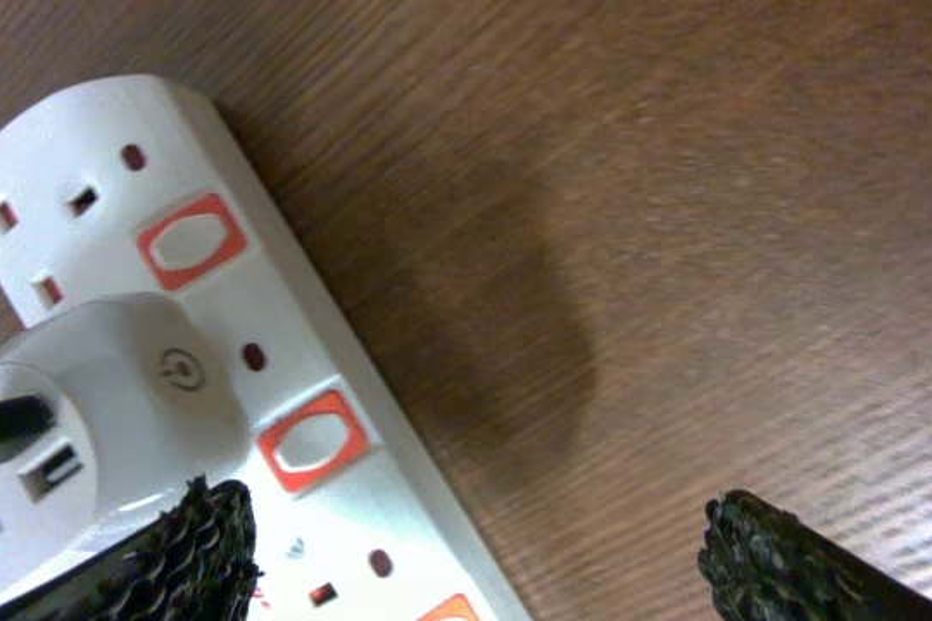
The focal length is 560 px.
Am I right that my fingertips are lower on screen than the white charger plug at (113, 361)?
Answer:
yes
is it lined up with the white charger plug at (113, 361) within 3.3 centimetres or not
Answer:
no
